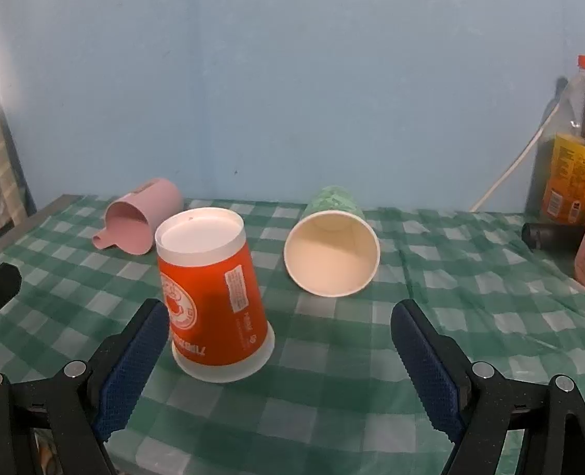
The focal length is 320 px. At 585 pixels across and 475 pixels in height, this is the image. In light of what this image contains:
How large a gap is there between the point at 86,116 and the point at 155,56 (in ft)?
0.603

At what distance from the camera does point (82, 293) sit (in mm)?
297

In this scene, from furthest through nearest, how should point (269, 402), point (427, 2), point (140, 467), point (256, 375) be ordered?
point (427, 2) → point (256, 375) → point (269, 402) → point (140, 467)

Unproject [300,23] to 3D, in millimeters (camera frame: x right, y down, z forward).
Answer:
(12, -279, 352)

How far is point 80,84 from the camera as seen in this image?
1.408 ft

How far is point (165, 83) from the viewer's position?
418mm

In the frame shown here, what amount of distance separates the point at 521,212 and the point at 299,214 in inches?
14.60

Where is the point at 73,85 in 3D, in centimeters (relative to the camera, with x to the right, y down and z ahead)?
(-39.5, -26.9, 43.0)

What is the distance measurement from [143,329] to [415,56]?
16.83 inches

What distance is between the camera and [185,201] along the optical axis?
0.499 metres

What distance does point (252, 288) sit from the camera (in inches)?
8.41

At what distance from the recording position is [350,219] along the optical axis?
27.2cm

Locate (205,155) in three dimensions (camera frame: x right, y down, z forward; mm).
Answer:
(-134, -126, 470)

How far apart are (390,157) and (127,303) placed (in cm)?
38.1

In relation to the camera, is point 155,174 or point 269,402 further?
point 155,174

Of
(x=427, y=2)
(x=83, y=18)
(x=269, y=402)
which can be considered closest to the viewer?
(x=269, y=402)

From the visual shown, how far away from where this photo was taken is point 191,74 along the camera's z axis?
1.332 ft

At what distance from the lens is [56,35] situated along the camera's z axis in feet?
1.243

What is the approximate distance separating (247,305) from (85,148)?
50.1cm

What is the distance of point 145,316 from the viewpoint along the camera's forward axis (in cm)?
9.1

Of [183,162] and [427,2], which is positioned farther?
[183,162]

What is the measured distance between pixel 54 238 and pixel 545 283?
26.42 inches

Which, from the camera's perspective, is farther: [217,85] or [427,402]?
[217,85]
